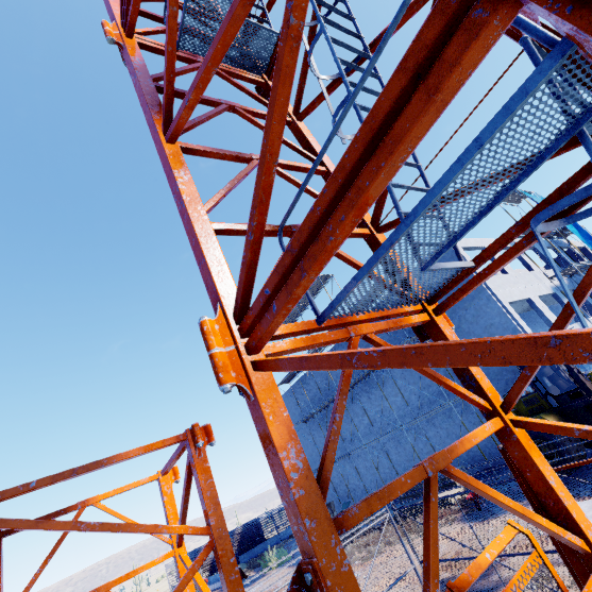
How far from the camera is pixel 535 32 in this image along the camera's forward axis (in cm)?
154

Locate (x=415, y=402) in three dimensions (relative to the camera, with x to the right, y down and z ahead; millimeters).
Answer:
(7905, 7056, 22829)

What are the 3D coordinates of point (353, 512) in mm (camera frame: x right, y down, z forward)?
(353, 1335, 2120)

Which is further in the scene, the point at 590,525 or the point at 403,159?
the point at 590,525

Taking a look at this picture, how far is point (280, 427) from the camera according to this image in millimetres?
2191

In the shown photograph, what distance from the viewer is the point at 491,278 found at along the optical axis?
1926cm

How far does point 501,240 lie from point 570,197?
1.08 meters

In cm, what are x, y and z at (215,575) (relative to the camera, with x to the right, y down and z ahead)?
(-575, 1986, 2438)

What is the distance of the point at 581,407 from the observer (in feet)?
41.2

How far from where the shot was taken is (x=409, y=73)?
1.20m

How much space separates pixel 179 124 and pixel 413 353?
10.2ft

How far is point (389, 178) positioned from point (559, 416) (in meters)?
16.0

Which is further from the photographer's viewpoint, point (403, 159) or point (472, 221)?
point (472, 221)

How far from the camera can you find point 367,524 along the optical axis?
21413 millimetres

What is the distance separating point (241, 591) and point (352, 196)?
14.5ft

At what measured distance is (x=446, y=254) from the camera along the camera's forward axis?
20.1m

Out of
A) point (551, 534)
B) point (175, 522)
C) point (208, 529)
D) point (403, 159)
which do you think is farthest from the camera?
point (175, 522)

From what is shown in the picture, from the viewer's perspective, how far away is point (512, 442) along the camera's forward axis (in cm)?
320

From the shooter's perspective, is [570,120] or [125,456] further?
[125,456]

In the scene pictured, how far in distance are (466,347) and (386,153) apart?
2.53 ft

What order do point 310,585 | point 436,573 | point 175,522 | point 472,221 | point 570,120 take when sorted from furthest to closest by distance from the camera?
point 175,522, point 472,221, point 436,573, point 570,120, point 310,585

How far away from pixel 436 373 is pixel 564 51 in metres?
2.56

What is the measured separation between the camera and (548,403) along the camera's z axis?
13605 mm
